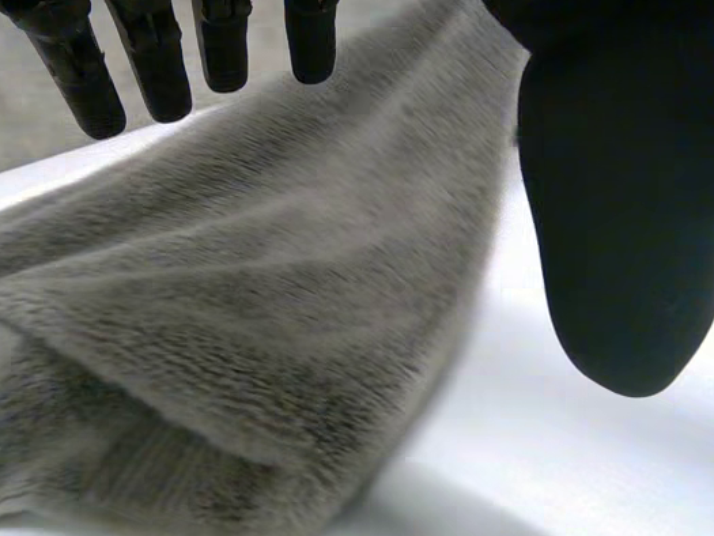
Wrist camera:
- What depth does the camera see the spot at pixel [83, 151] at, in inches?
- About 26.5 inches
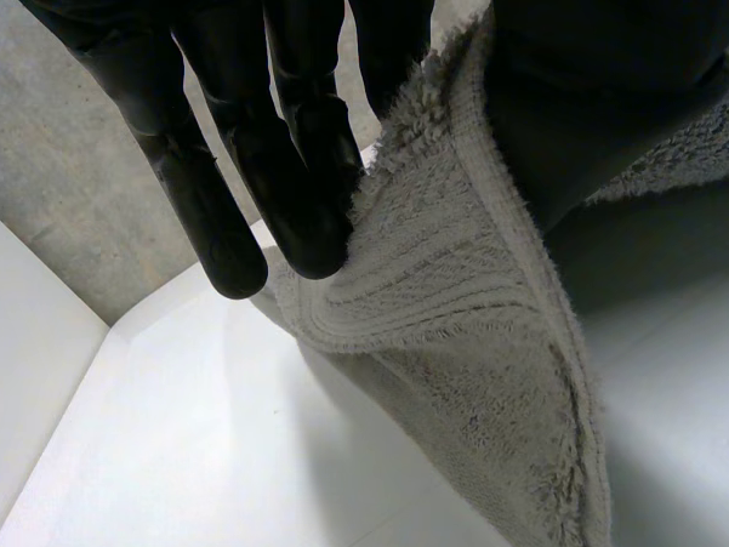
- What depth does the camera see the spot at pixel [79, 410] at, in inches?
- About 16.9 inches
